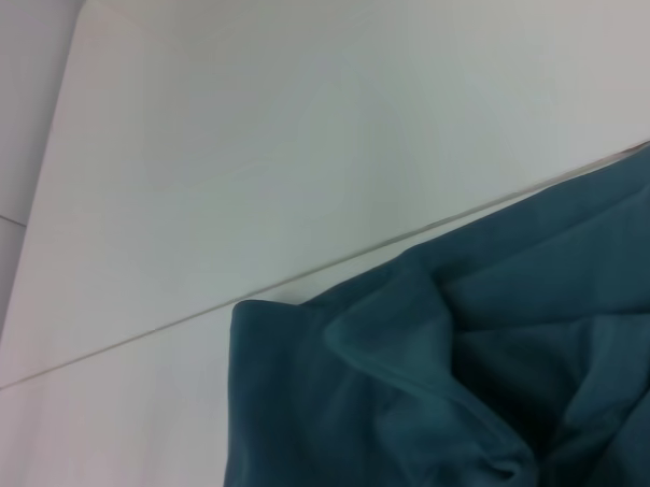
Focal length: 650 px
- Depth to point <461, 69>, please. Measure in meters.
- 0.405 m
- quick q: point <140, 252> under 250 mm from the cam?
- no
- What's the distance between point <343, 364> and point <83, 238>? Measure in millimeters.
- 452 mm
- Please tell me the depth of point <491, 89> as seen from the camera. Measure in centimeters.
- 38.1 cm
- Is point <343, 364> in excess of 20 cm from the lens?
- yes
